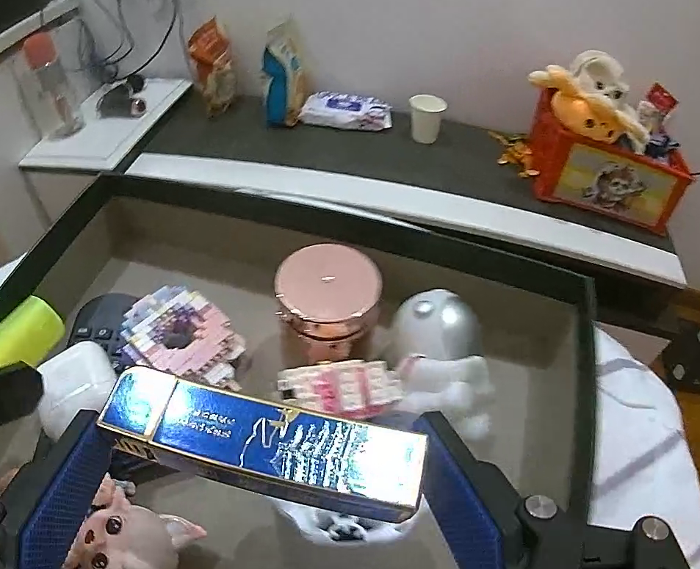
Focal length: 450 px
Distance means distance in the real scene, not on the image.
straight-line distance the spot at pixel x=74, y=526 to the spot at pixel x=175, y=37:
115.0 centimetres
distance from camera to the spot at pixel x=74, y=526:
7.5 centimetres
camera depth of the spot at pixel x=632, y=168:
73.0 centimetres
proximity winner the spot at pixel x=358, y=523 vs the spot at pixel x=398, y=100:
the spot at pixel x=358, y=523
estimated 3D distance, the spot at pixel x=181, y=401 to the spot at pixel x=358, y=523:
7.4 centimetres
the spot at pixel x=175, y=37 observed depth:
94.1 centimetres
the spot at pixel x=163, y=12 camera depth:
88.3 centimetres
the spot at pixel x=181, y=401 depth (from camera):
10.1 centimetres
